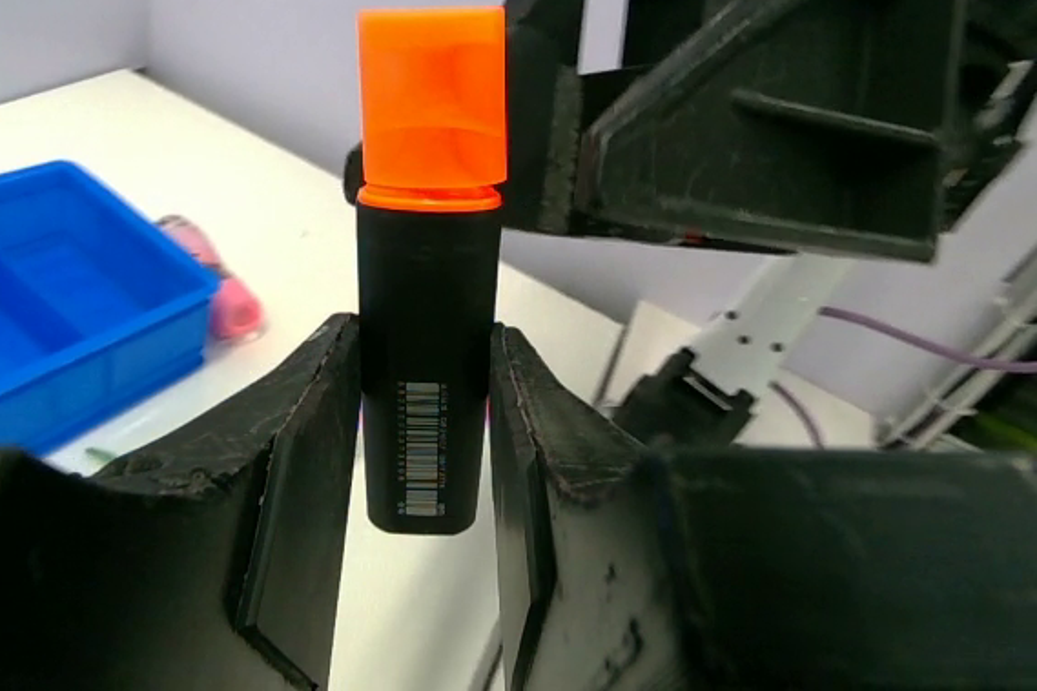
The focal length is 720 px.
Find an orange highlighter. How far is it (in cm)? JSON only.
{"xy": [431, 62], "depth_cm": 12.1}
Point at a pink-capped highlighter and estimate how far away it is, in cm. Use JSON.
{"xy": [237, 312], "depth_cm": 57.7}
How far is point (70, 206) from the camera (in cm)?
59.1
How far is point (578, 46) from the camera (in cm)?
21.1
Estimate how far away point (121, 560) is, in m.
0.031
